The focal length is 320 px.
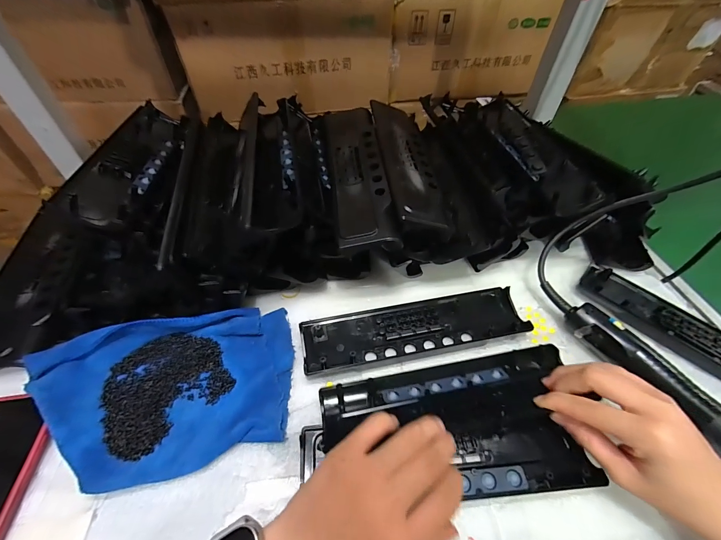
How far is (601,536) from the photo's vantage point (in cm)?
25.9

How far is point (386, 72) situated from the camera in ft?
3.081

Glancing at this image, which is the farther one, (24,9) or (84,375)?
(24,9)

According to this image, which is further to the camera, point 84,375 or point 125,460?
point 84,375

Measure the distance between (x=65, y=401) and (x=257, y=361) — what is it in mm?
170

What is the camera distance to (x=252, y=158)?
1.104 ft

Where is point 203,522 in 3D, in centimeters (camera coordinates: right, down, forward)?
(-12.4, 19.9, 25.4)

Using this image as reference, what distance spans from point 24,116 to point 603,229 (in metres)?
0.818

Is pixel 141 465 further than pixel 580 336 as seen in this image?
No

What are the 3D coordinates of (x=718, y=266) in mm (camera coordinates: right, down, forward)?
(1056, -10, 958)

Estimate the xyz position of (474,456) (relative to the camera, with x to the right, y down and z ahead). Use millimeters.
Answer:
(100, 164, 286)

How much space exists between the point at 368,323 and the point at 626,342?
262 mm

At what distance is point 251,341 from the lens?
350 millimetres

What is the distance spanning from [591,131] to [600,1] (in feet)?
1.226

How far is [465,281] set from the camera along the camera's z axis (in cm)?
41.5

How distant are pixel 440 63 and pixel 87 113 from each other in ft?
3.381

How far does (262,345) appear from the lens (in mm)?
345

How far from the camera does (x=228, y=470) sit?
0.278 m

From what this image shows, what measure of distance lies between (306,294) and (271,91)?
0.754m

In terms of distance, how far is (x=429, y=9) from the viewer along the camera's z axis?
862 millimetres

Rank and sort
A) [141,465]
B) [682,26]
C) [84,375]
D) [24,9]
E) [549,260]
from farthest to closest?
[682,26] > [24,9] > [549,260] > [84,375] > [141,465]

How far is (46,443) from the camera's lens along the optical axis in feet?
0.930

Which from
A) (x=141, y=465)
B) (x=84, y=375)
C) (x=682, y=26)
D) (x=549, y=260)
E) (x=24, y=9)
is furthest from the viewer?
(x=682, y=26)
